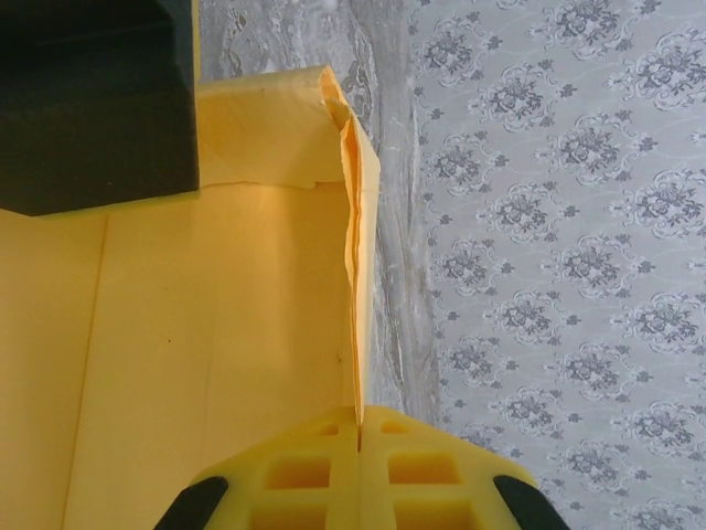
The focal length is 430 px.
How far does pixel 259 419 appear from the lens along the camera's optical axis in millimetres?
133

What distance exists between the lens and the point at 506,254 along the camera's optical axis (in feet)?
1.546

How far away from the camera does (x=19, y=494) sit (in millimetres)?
126

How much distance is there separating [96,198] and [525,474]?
0.091m

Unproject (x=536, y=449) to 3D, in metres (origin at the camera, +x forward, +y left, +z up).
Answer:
(0.510, -0.217, -0.220)

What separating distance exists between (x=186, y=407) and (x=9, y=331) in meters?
0.055

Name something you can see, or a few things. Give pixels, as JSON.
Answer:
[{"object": "box wall", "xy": [352, 218]}]

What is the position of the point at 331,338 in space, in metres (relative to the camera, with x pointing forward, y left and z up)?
(0.135, 0.007, -0.023)

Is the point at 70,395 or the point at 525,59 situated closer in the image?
the point at 70,395

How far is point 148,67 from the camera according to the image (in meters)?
0.058

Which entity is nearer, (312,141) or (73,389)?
(312,141)

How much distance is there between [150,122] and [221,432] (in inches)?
3.98

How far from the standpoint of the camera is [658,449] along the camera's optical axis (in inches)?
17.82

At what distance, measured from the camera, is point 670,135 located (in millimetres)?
385

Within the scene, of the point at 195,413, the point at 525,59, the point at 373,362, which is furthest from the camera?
the point at 525,59

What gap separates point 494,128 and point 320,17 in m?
0.232

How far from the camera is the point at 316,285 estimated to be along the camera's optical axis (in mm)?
138

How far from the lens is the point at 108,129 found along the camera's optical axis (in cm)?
6.5
